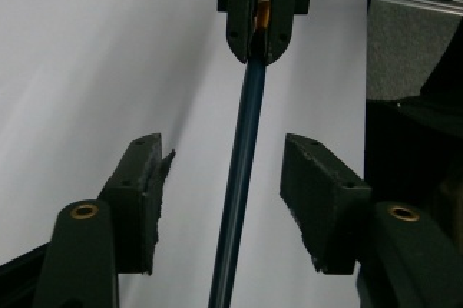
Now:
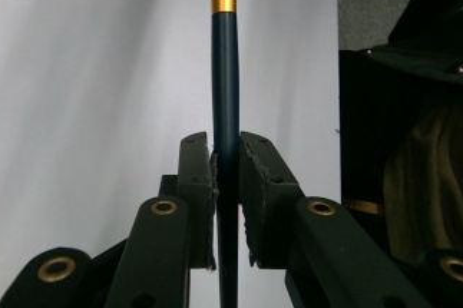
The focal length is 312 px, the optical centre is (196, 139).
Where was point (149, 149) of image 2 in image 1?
[194, 186]
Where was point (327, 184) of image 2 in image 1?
hidden
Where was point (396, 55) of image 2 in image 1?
[425, 110]
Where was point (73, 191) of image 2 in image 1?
hidden
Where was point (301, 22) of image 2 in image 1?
[333, 82]
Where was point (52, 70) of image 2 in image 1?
[118, 113]
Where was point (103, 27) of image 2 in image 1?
[162, 79]
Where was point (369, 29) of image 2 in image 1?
[404, 74]
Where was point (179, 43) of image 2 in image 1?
[225, 96]
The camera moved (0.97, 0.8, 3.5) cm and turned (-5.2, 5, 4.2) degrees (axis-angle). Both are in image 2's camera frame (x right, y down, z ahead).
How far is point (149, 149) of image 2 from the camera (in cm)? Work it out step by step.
Same point in image 1: (194, 186)
Lens distortion: small
With the camera's turn undone = (194, 186) rotated by (5.2, -5, -4.2) degrees = (169, 159)
Parallax in x = 169 - 149 = 20 px
Pixels from centre = 169 - 196 = -27 px
Depth = (focal length * move right - pixels from centre * move ahead) / parallax = (312 * 0.97 - (-27) * 3.5) / 20 = (302.64 - (-94.5)) / 20 = 397.14 / 20 = 19.9 cm
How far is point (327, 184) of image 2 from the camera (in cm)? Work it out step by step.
Same point in image 1: hidden, so can't triangulate
Estimated depth ≈ 19.2 cm
